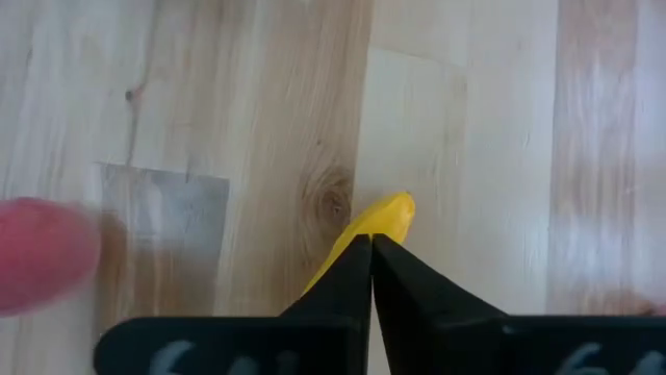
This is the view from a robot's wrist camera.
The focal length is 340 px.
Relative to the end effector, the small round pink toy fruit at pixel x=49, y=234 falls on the left.
